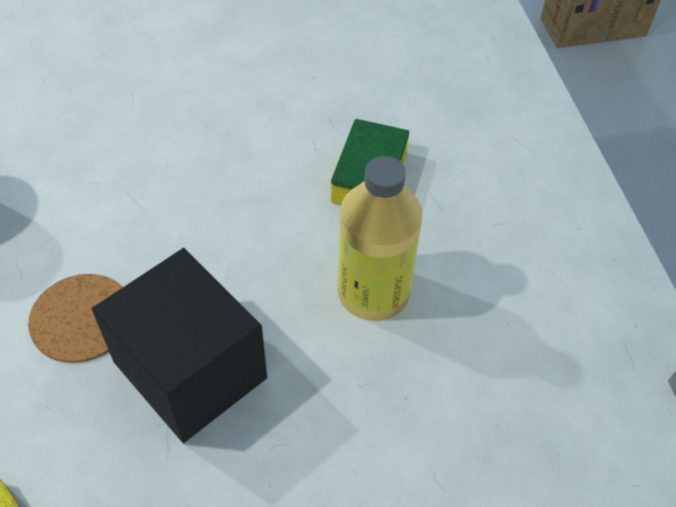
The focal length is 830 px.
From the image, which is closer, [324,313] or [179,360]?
[179,360]

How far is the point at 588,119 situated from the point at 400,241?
1.46m

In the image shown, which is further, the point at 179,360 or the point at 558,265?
the point at 558,265

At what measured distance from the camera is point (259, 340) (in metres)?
0.63

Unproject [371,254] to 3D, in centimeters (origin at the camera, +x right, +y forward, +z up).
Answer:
(2.6, 64.7, -0.1)

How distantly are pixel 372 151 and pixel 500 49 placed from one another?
0.24 metres

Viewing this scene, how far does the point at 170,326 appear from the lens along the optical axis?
61.8cm

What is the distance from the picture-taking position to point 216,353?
0.60 meters

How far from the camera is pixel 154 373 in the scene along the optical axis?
0.59 metres

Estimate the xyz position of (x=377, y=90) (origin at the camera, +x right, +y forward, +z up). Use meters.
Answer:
(0.042, 0.895, 0.175)

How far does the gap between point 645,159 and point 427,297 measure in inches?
52.36

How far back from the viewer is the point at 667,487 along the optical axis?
64.2 centimetres

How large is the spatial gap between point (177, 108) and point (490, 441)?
0.47 m

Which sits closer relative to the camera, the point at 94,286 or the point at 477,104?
the point at 94,286

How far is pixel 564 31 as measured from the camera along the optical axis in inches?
81.34

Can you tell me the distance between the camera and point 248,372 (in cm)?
65.5

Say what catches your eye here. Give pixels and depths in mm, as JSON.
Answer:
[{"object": "box", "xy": [183, 342], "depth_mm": 610}, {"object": "coaster", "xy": [71, 318], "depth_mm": 716}, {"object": "bottle", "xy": [378, 242], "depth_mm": 635}]

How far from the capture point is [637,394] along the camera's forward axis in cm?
68.8
